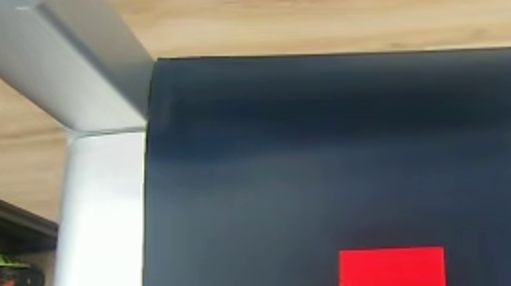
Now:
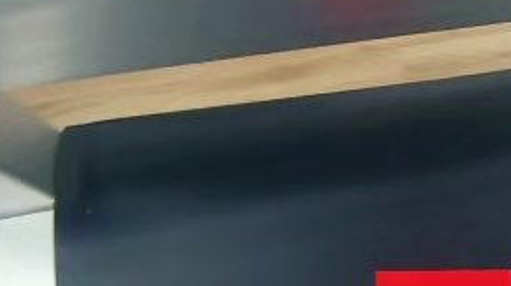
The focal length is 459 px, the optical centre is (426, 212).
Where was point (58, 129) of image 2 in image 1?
[153, 59]
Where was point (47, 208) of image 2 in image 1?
[140, 129]
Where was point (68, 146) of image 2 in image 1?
[161, 76]
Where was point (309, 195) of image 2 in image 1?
[381, 139]
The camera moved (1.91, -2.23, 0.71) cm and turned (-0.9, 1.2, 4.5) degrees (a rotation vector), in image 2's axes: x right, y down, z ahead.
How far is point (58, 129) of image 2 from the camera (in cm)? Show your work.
Match in image 1: (153, 59)
Lens distortion: small
Corrected for the turn = (153, 59) rotated by (0.9, -1.2, -4.5) degrees = (127, 72)
Disparity in x = 127 - 58 = 69 px
Pixels from centre = 127 - 426 = -299 px
Depth = (focal length * move right - pixels from centre * move ahead) / disparity = (459 * 1.91 - (-299) * 0.71) / 69 = (876.69 - (-212.29)) / 69 = 1088.98 / 69 = 15.8 cm
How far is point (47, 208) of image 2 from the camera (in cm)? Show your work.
Match in image 1: (140, 129)
Lens distortion: small
Corrected for the turn = (140, 129) rotated by (0.9, -1.2, -4.5) degrees = (120, 144)
Disparity in x = 120 - 47 = 73 px
Pixels from centre = 120 - 426 = -306 px
Depth = (focal length * move right - pixels from centre * move ahead) / disparity = (459 * 1.91 - (-306) * 0.71) / 73 = (876.69 - (-217.26)) / 73 = 1093.95 / 73 = 15.0 cm
